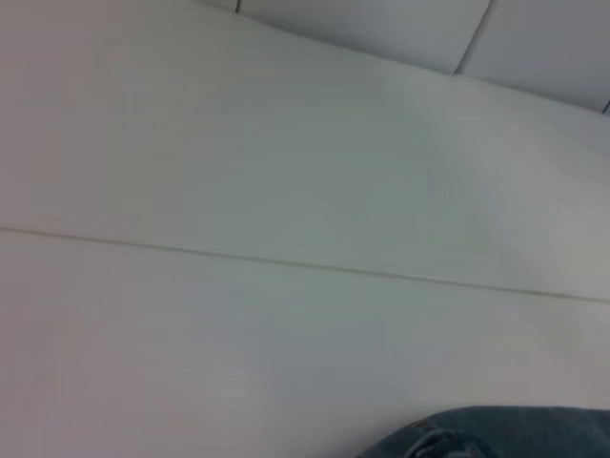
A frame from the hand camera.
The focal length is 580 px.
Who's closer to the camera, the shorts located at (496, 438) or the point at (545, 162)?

shorts located at (496, 438)

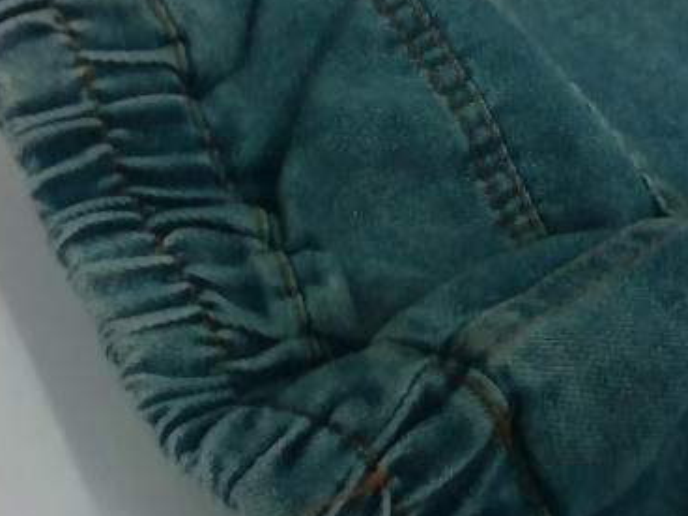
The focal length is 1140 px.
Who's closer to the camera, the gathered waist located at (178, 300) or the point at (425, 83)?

gathered waist located at (178, 300)

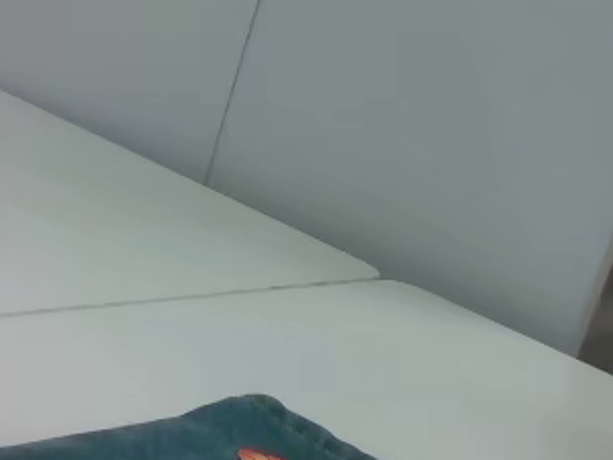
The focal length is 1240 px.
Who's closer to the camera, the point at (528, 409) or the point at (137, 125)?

point at (528, 409)

